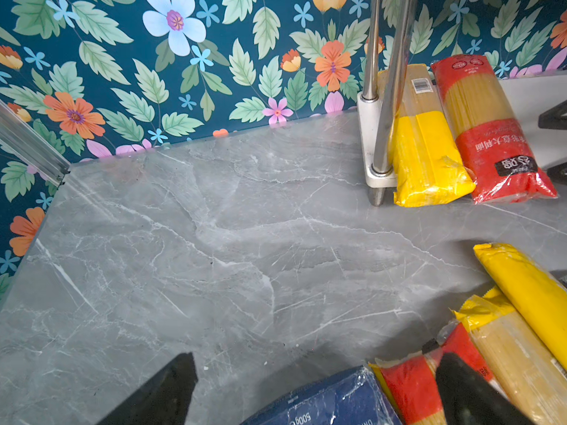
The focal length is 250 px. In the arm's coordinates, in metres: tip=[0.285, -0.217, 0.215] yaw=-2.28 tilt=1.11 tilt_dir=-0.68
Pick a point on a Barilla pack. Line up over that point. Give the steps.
Barilla pack: at (322, 417)
Going straight down, the gripper lands at: (330, 395)
Gap right in the image: about -0.007 m
Gap up in the image: about -0.014 m
Image right, in the arm's axes = (cos(yaw), sin(yaw)) = (cos(-2.28), sin(-2.28)) = (-0.651, -0.759)
Image up, in the arm's axes = (-sin(yaw), cos(yaw)) = (0.759, -0.651)
Move = gap right * image right + gap up * image up = -0.007 * (-0.651, -0.759) + (-0.014) * (0.759, -0.651) = (-0.006, 0.014) m
Goal = tip + move = (0.285, -0.217) + (-0.006, 0.014) = (0.279, -0.203) m
Distance to move = sqrt((-0.006)^2 + 0.014^2) = 0.015 m
Lined up already (within 0.02 m)? 0.015 < 0.02, so yes
